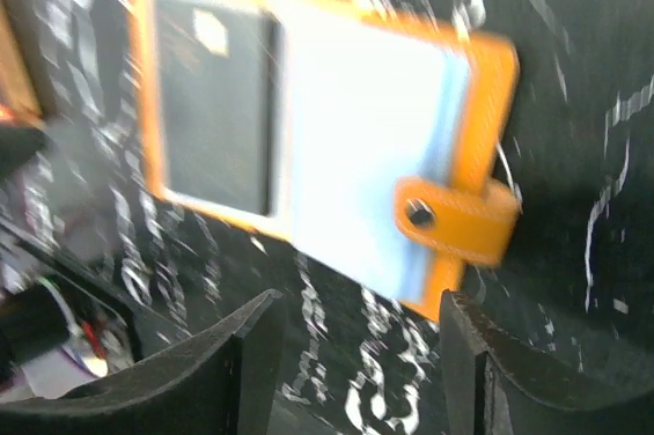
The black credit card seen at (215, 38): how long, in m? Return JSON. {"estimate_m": 0.084}
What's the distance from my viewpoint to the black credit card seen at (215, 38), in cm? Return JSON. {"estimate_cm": 18.5}
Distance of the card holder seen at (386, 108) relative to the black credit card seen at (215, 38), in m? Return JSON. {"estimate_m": 0.073}
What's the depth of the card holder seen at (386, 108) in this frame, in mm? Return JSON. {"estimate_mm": 165}
